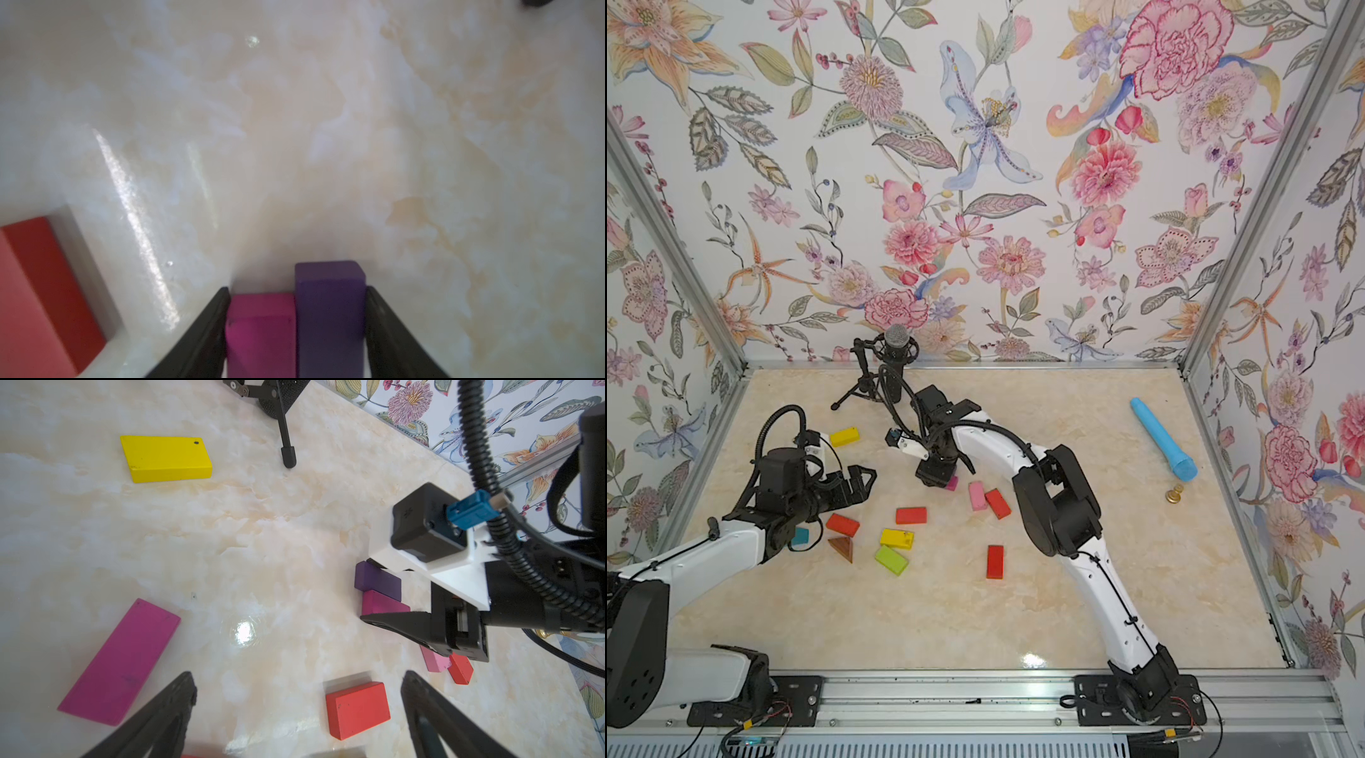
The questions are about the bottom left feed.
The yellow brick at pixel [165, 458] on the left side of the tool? yep
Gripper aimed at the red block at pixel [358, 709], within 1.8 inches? nope
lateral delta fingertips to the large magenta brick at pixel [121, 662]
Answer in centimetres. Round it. Best guess: 10 centimetres to the left.
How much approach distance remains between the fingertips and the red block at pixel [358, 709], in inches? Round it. About 2 inches, forward only.
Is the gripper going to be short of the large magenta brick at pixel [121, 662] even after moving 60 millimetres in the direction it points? nope
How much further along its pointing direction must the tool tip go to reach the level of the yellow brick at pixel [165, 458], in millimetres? Around 124 millimetres forward.
